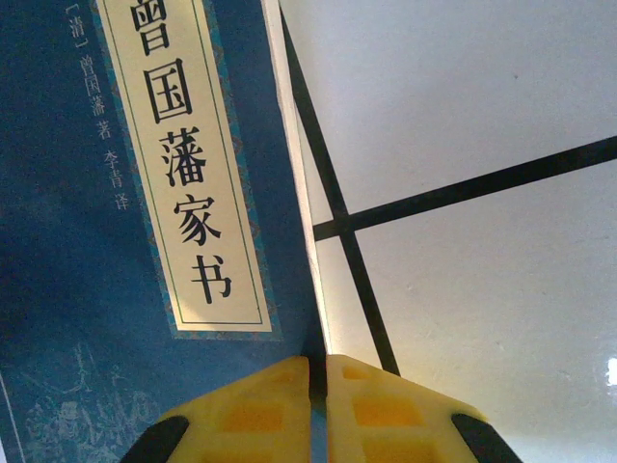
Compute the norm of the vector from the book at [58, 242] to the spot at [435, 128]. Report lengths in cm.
Roughly 10.6 centimeters in a straight line.

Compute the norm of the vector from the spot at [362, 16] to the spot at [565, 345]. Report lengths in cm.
Roughly 7.9 centimeters in a straight line.

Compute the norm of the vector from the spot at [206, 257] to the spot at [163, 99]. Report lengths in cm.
Roughly 3.7 centimeters in a straight line.

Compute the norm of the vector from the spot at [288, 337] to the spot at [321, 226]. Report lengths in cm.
Roughly 2.7 centimeters in a straight line.

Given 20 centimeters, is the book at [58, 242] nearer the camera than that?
Yes.

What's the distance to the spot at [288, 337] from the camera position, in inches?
The spot at [288, 337] sits about 3.5 inches away.

